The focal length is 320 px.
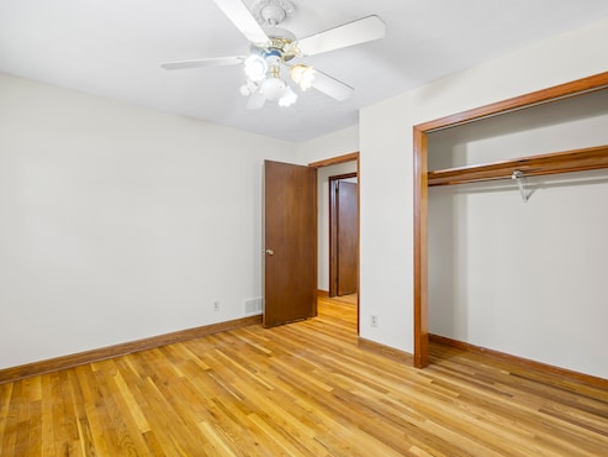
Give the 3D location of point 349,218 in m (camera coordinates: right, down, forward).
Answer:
(0.80, -0.20, 5.84)

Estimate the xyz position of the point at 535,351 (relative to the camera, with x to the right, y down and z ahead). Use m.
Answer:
(1.94, 1.03, 2.86)

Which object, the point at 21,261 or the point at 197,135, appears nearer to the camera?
the point at 21,261

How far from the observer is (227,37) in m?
1.97

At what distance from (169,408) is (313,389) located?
1029 mm

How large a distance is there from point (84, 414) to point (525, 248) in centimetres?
362

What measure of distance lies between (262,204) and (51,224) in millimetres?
2248

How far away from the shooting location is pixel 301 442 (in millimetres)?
1836

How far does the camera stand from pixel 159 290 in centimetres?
324

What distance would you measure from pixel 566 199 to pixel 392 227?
1337mm

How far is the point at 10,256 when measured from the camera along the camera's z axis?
2406mm

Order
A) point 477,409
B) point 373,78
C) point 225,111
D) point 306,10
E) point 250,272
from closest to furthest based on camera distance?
point 306,10 < point 477,409 < point 373,78 < point 225,111 < point 250,272

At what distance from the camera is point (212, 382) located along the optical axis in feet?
8.20

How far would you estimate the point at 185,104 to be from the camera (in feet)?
10.1

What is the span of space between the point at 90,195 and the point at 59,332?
122 centimetres

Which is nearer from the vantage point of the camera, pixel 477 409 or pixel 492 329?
pixel 477 409

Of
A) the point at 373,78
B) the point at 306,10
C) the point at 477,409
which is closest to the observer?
the point at 306,10

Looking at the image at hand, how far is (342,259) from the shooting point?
5.73 meters

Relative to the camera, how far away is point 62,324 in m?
2.65

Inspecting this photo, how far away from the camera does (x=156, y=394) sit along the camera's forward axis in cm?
229

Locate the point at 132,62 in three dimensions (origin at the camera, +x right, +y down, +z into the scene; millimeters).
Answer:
(-1277, -1230, 2259)

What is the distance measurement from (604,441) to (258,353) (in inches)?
95.6

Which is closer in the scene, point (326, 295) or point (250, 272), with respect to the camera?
point (250, 272)
